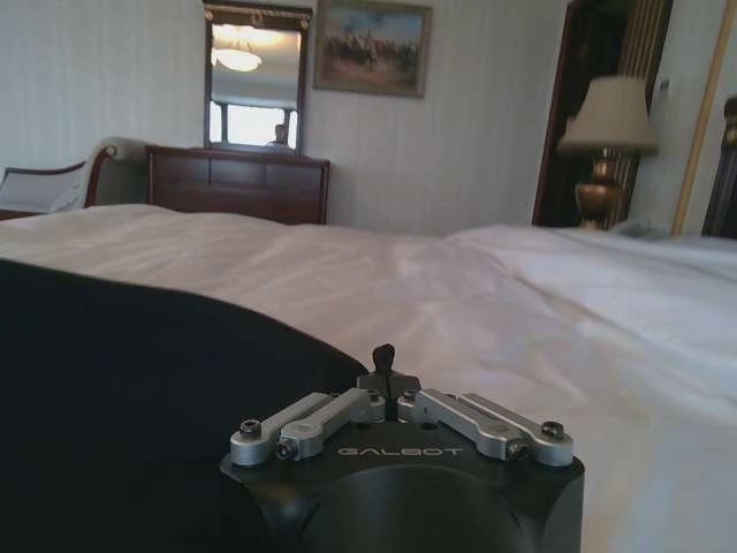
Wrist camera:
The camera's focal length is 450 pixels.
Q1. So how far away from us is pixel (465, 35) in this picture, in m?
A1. 3.22 m

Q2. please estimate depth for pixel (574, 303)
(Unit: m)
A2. 0.72 m

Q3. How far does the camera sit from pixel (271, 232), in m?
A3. 1.16 m

